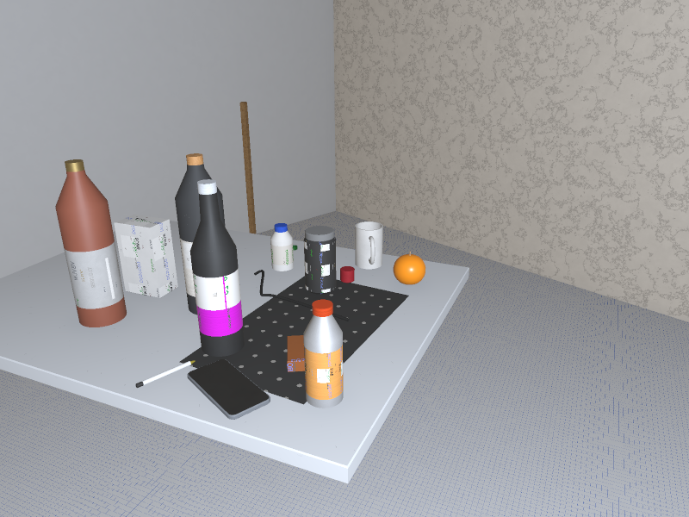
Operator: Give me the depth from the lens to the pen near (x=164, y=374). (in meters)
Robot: ~0.92 m
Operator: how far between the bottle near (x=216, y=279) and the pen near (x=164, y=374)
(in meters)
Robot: ~0.18 m
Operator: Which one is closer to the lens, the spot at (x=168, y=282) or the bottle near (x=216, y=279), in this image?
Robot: The bottle near (x=216, y=279)
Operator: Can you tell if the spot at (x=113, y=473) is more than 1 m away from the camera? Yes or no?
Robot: Yes
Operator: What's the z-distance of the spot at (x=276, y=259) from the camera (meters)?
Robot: ~1.31 m
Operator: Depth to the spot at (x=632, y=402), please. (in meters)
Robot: ~2.34 m
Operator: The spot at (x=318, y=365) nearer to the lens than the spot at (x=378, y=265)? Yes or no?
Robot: Yes
